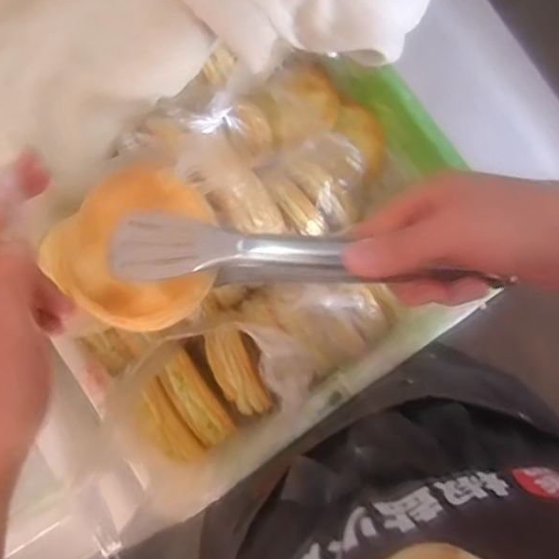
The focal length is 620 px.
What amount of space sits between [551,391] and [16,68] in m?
1.484

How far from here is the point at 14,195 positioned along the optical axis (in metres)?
0.325

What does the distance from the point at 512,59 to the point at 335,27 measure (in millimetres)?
278

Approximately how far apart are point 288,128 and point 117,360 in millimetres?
287

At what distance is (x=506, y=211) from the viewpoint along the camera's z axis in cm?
32.9

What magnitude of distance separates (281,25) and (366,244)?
307 mm

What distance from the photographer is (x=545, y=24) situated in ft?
5.418

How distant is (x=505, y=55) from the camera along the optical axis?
0.720m

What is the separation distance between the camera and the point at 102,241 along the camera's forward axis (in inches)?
14.95

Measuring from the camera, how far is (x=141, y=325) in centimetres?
37.3

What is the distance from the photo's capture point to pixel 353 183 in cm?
61.1

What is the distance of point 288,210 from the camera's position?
60.2 centimetres

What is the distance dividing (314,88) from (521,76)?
0.262m

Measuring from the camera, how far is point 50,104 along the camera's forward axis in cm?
48.0

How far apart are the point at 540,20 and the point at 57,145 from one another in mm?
1596

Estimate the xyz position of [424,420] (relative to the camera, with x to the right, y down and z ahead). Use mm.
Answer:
(108, 100, 501)

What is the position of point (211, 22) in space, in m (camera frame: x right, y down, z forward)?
(-0.058, -0.219, 0.498)

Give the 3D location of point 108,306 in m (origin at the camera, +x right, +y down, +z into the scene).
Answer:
(-0.100, 0.014, 0.367)
